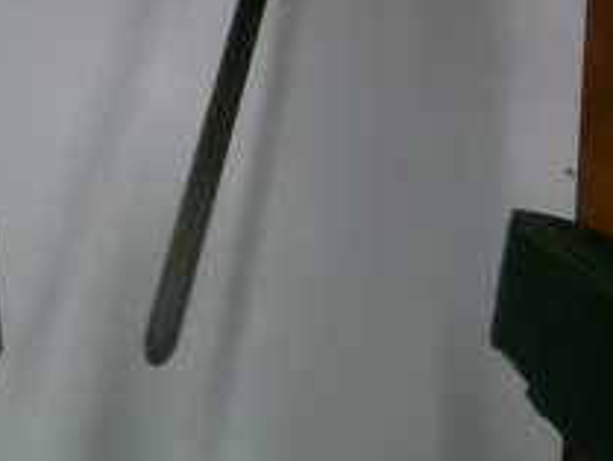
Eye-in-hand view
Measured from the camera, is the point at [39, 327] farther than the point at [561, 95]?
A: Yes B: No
B

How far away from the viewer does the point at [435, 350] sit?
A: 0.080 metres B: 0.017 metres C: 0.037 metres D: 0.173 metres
D

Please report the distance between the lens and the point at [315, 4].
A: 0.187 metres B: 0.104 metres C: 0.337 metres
A

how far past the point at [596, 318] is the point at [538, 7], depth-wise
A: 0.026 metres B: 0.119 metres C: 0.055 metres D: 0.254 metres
B

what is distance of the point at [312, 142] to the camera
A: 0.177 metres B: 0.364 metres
A

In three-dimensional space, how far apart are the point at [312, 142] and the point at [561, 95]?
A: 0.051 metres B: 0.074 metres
B

